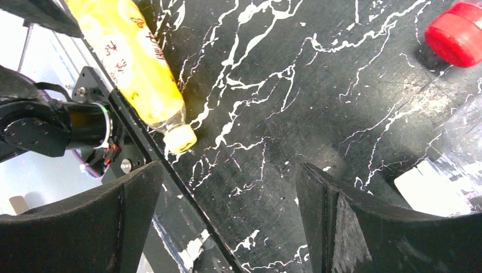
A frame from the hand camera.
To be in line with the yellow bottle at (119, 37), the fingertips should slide 11 centimeters left.
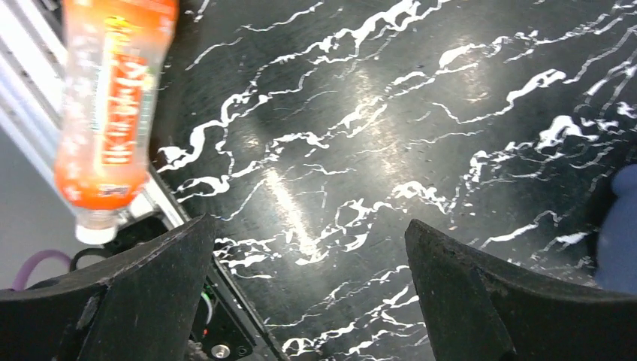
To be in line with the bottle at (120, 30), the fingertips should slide 12 centimeters left.
